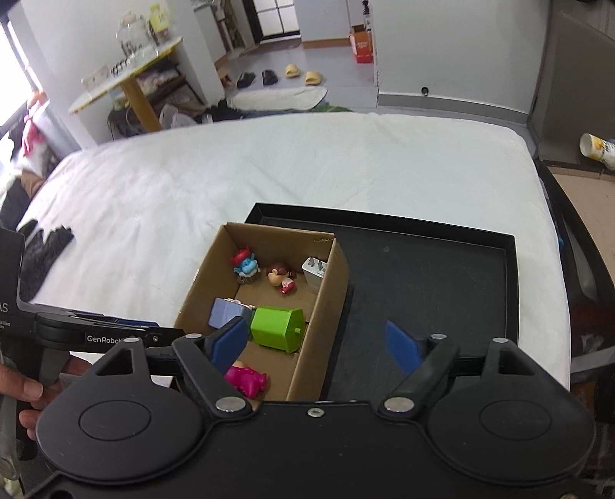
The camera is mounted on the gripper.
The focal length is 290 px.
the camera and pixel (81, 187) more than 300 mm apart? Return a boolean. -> True
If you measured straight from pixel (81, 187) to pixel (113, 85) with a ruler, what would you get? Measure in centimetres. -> Around 38.4 cm
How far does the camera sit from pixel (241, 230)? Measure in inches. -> Around 14.3 in
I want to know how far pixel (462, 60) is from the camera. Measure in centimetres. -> Around 109.5 cm
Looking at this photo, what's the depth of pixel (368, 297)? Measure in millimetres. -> Around 383 mm
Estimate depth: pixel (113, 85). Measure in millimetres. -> Around 666 mm
